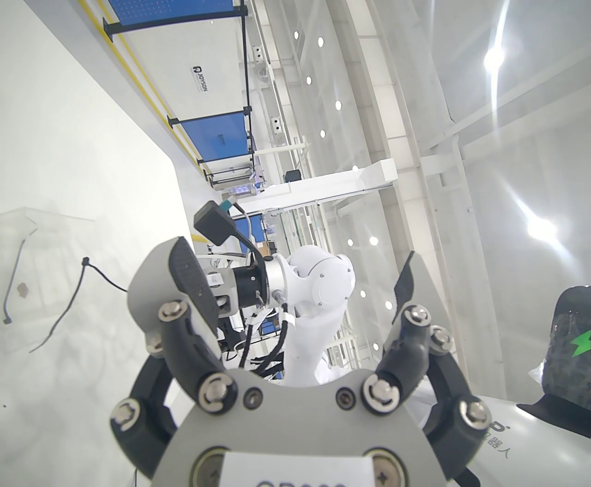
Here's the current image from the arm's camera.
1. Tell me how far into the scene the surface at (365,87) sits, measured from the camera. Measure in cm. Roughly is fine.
446 centimeters
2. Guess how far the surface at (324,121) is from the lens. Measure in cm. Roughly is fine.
550 centimeters
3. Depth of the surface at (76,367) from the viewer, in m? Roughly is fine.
0.21 meters
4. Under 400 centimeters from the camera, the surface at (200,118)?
yes
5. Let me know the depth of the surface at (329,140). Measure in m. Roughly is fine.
5.63 meters
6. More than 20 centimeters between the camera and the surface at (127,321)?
yes
